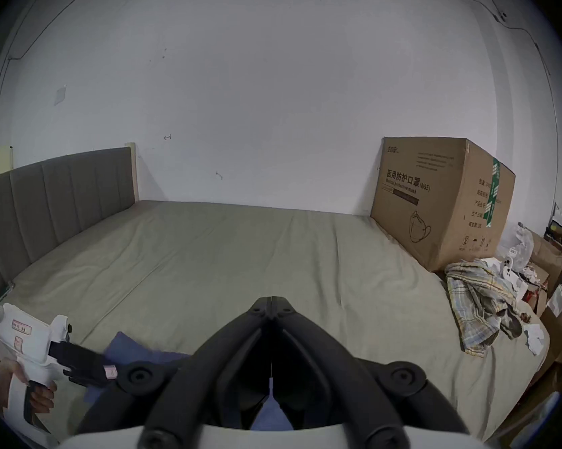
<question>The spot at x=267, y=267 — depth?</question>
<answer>53.0 cm</answer>
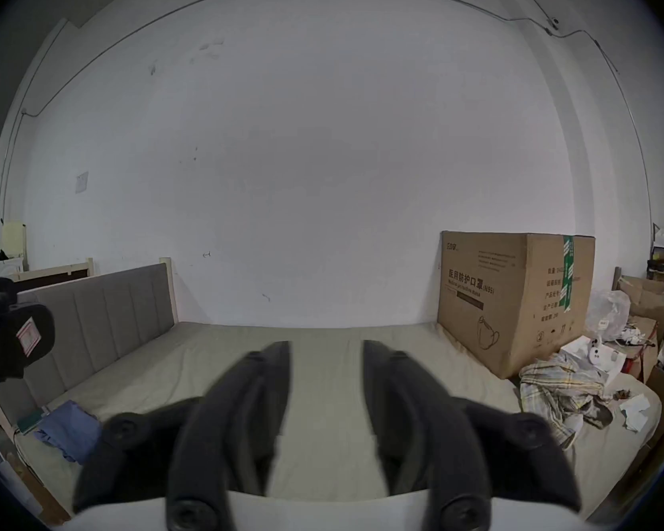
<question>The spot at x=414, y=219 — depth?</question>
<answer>109.7 cm</answer>
